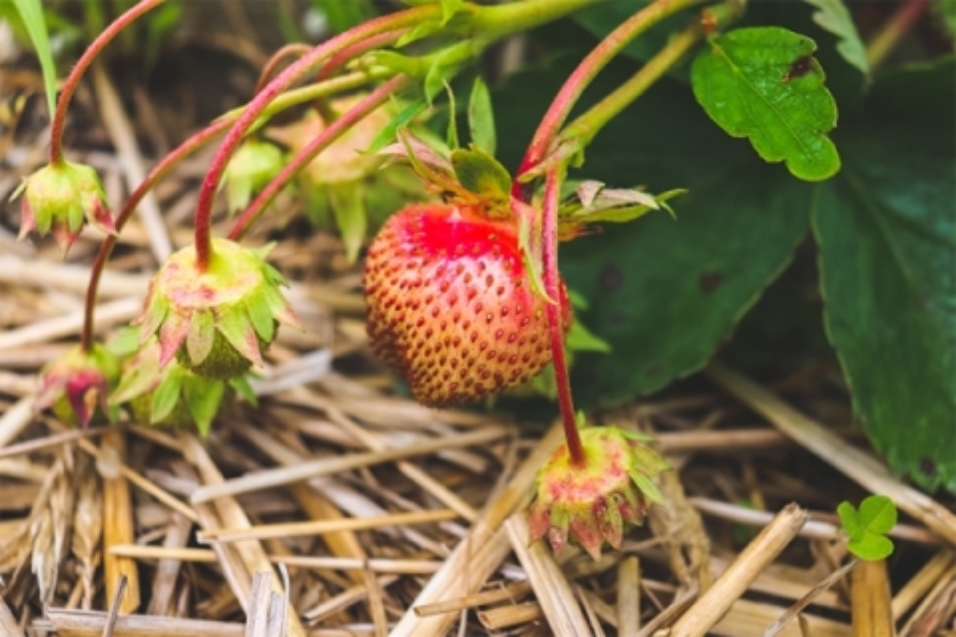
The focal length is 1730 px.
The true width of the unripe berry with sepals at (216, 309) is 22 millimeters.
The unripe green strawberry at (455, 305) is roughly 30 millimeters across.
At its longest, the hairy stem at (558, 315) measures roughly 40 millimeters.
